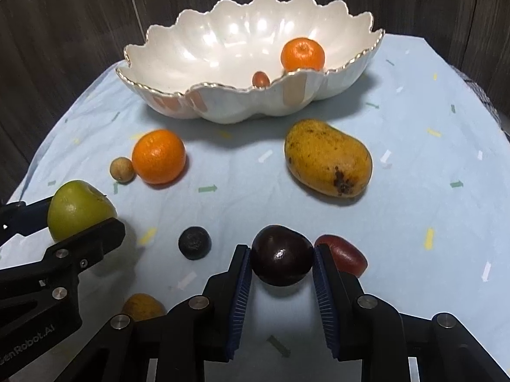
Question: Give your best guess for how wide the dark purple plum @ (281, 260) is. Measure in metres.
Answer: Somewhere near 0.028 m.

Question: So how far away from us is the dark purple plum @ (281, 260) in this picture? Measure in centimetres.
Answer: 10.9 cm or so.

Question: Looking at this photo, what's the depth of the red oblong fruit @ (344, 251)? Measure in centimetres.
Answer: It's about 14.0 cm away.

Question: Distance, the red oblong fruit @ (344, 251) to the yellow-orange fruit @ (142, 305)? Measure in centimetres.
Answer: Just about 11.4 cm.

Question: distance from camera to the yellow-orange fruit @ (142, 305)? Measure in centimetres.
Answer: That's 11.8 cm.

